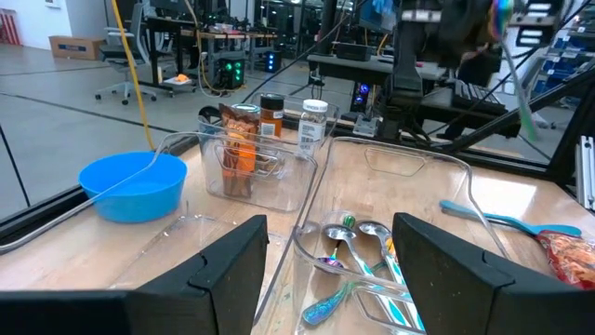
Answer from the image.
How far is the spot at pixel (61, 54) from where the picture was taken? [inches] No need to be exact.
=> 161 in
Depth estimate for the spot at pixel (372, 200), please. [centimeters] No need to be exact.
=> 48 cm
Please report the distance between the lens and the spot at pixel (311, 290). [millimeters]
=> 292 mm
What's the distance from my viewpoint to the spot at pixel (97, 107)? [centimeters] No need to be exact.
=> 280 cm
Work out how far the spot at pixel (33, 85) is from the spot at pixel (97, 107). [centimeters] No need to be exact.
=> 105 cm
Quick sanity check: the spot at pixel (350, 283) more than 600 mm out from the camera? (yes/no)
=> no
